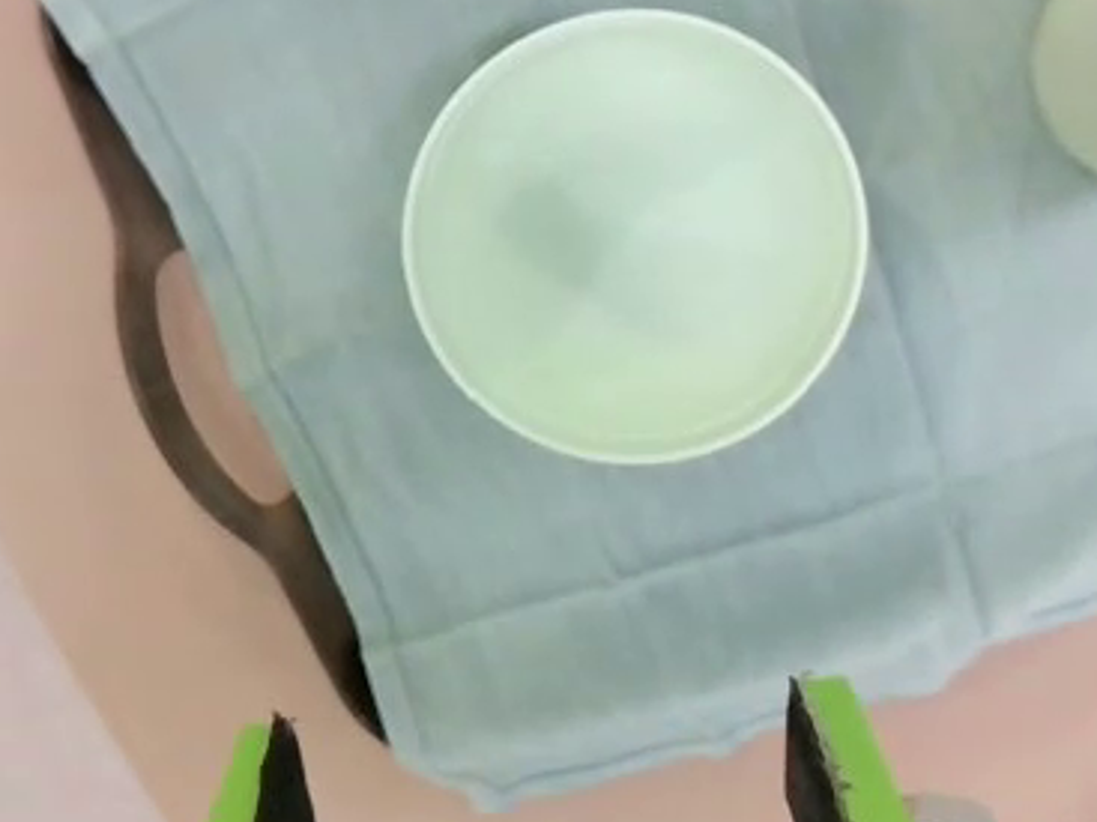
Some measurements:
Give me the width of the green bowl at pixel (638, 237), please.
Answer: Around 0.115 metres.
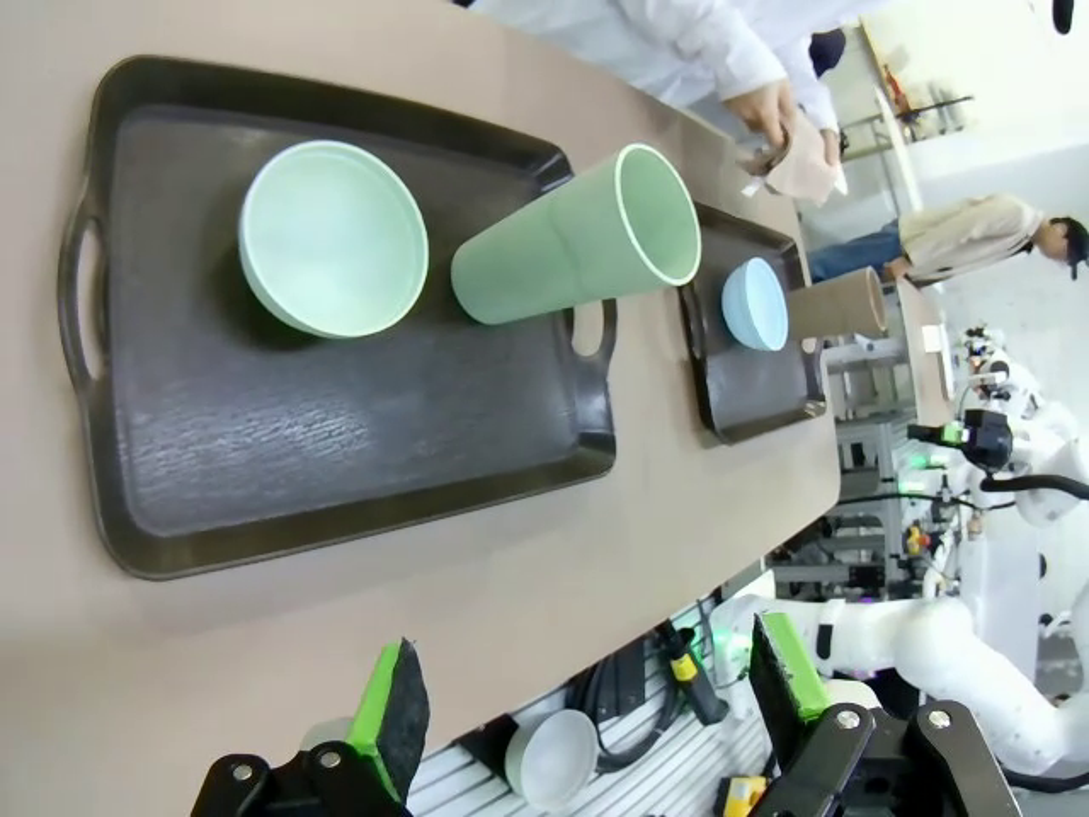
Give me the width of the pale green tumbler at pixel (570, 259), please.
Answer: Around 0.075 metres.
